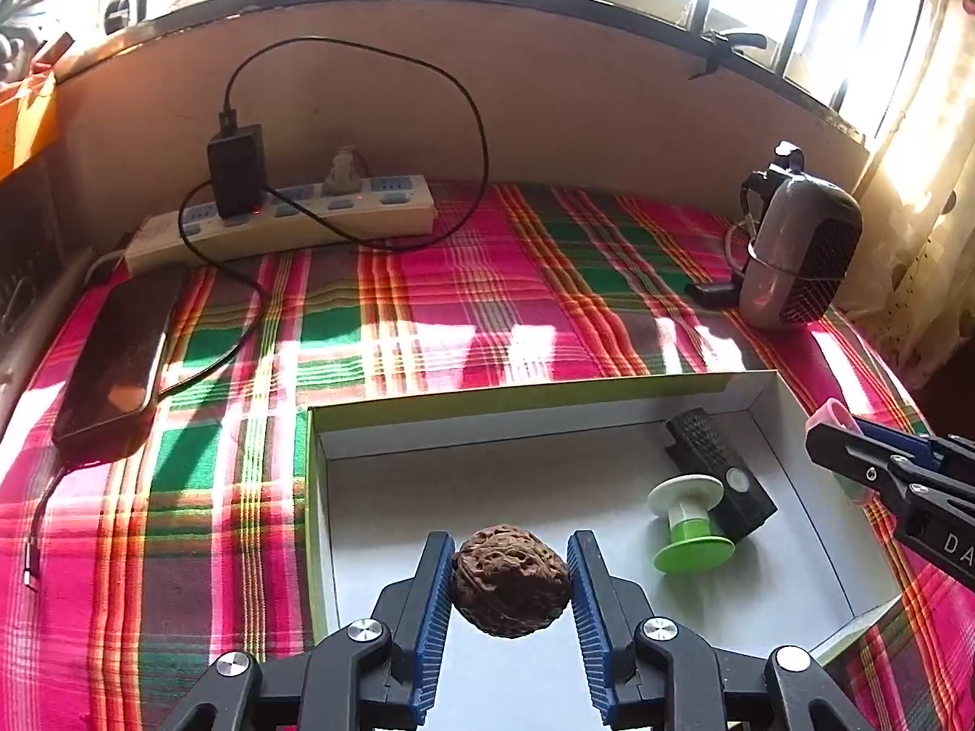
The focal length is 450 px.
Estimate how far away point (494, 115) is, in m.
0.354
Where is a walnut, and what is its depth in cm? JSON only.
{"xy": [511, 584], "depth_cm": 10.2}
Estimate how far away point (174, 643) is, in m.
0.122
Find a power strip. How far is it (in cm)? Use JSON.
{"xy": [386, 208], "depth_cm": 29.2}
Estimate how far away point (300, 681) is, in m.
0.067
